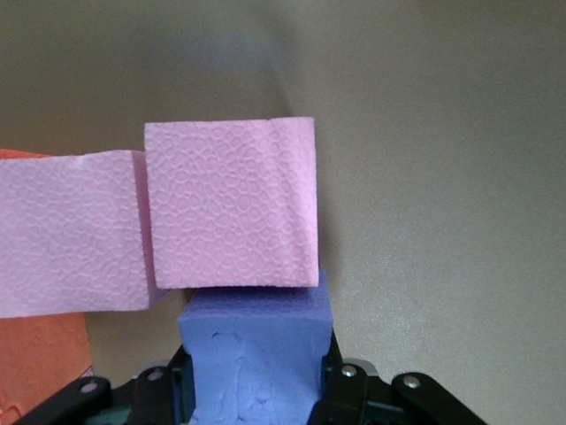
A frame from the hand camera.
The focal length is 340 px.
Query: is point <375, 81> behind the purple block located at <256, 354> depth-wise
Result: Yep.
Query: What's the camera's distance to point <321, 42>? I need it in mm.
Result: About 177 millimeters.
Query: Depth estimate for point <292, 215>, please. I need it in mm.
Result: About 120 millimeters.
